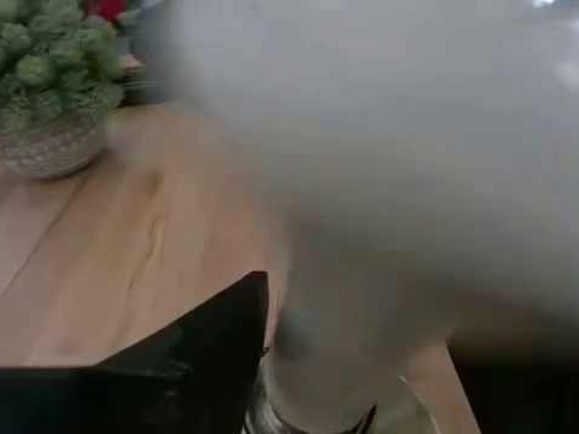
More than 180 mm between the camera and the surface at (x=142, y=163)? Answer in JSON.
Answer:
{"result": true}
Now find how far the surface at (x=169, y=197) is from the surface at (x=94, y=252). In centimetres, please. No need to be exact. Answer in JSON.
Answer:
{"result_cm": 7}
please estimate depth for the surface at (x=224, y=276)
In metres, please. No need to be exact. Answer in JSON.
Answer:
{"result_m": 0.26}
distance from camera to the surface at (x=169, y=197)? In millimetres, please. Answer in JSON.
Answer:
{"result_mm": 329}
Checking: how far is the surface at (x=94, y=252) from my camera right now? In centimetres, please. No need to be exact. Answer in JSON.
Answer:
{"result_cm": 29}
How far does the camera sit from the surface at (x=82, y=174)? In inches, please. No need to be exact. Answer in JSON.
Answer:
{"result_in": 15}
